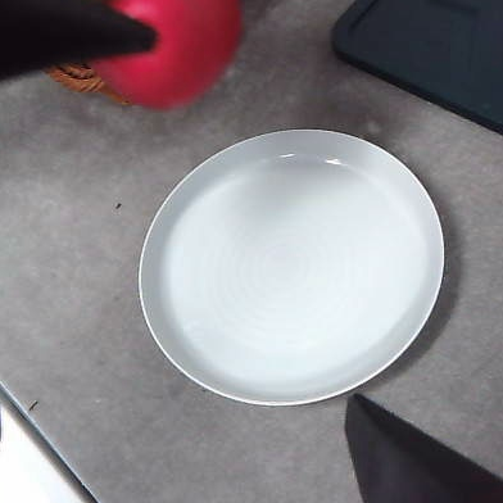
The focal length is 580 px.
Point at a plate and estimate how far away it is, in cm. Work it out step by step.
Location: (291, 266)
Endpoints: (139, 268), (444, 268)
Span in pixels = 444 - 139 = 305 px
Physical span: about 18.5 cm
Distance from the camera = focal length * physical span / span in pixels = 580 * 18.5 / 305 = 35.2 cm
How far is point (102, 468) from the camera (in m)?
0.361
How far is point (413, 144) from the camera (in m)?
0.374
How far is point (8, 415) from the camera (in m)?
0.401
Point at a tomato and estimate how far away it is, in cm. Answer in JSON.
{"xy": [171, 34], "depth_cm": 25.8}
